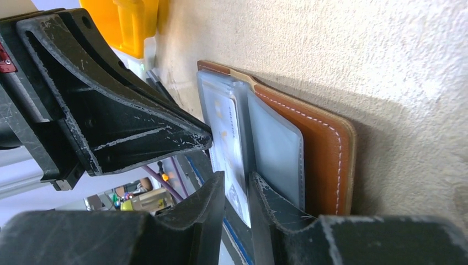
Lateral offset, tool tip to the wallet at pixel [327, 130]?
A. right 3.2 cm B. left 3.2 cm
A
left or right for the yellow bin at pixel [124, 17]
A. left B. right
A
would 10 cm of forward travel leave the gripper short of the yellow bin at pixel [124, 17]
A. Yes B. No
A
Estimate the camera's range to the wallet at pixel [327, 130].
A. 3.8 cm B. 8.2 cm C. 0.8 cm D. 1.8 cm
B
